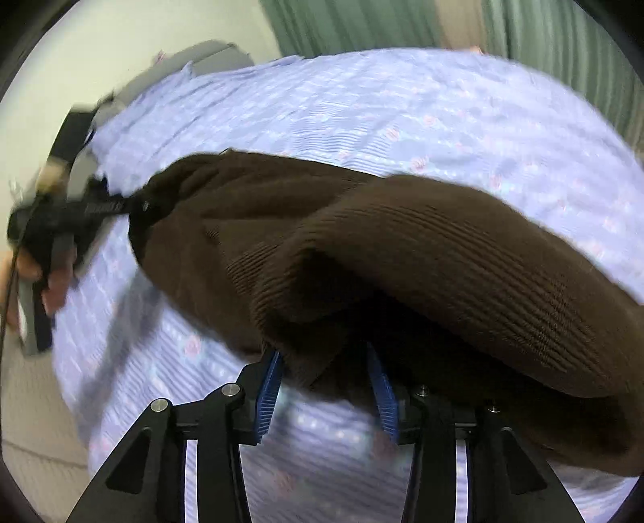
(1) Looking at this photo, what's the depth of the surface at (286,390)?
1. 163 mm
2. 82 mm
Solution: 1
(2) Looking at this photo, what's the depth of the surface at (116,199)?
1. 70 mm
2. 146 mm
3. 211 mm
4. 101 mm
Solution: 2
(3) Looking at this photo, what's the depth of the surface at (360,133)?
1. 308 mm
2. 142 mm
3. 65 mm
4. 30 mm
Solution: 1
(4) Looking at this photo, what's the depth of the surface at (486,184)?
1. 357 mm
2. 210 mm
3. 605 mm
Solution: 2
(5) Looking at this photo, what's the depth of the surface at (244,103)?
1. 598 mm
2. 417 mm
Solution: 1
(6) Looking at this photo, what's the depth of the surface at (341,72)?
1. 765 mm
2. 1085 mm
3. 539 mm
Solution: 3
